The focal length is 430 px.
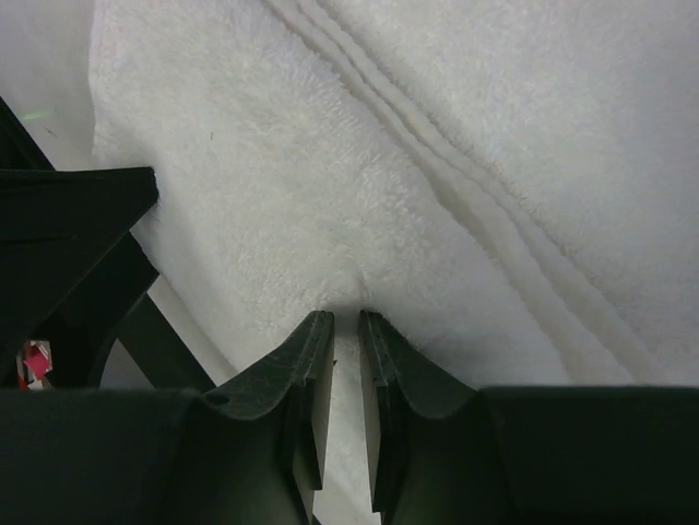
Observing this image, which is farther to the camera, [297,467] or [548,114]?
[548,114]

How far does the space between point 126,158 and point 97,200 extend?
0.027 meters

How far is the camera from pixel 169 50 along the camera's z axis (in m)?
0.148

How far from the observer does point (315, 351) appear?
101 mm

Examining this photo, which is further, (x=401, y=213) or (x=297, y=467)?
(x=401, y=213)

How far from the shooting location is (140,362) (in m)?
0.434

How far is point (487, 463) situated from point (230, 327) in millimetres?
180

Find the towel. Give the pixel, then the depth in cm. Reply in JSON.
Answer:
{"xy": [492, 153], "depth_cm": 12.7}

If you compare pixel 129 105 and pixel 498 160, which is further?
pixel 129 105

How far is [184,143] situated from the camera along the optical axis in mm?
162

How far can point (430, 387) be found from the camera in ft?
0.260

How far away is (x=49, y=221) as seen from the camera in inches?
6.11

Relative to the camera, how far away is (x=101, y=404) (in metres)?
0.032

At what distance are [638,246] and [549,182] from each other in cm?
2.9

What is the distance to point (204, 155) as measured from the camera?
0.522 ft

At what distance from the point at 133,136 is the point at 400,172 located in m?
0.113

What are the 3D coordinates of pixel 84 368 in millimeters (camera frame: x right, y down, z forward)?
(-136, 55, 220)

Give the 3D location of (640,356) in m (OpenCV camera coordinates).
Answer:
(0.087, 0.028, 0.126)
